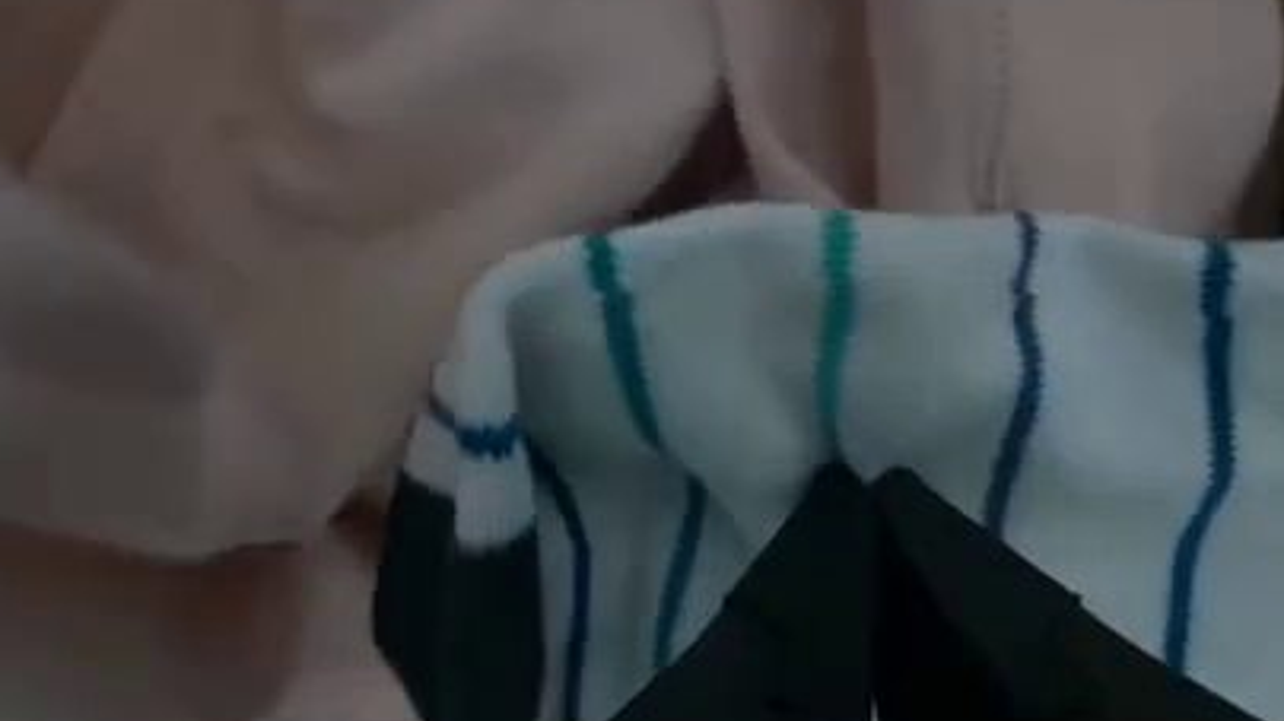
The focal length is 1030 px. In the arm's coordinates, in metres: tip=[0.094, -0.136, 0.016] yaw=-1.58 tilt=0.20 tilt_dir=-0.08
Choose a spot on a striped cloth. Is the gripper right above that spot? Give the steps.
Striped cloth: pixel (840, 404)
Going straight down, the gripper lands at: (860, 482)
Gap right in the image: about -0.003 m
Gap up in the image: about 0.011 m
Image right, in the arm's axes = (cos(yaw), sin(yaw)) = (cos(-1.58), sin(-1.58)) = (-0.009, -1.000)
Image up, in the arm's axes = (-sin(yaw), cos(yaw)) = (1.000, -0.009)
Move = gap right * image right + gap up * image up = -0.003 * (-0.009, -1.000) + 0.011 * (1.000, -0.009) = (0.011, 0.003) m
Target = tip + move = (0.094, -0.136) + (0.011, 0.003) = (0.105, -0.133) m
Length of the move = sqrt(0.011^2 + 0.003^2) = 0.011 m
Lined up (within 0.02 m)? 0.011 < 0.02, so yes
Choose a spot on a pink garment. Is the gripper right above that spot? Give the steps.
Pink garment: pixel (379, 166)
Going straight down, the gripper lands at: (860, 482)
Gap right in the image: about -0.053 m
Gap up in the image: about 0.036 m
Image right, in the arm's axes = (cos(yaw), sin(yaw)) = (cos(-1.58), sin(-1.58)) = (-0.009, -1.000)
Image up, in the arm's axes = (-sin(yaw), cos(yaw)) = (1.000, -0.009)
Move = gap right * image right + gap up * image up = -0.053 * (-0.009, -1.000) + 0.036 * (1.000, -0.009) = (0.036, 0.053) m
Target = tip + move = (0.094, -0.136) + (0.036, 0.053) = (0.130, -0.083) m
Length of the move = sqrt(0.036^2 + 0.053^2) = 0.064 m
Lined up (within 0.02 m)? 0.064 >= 0.02, so no
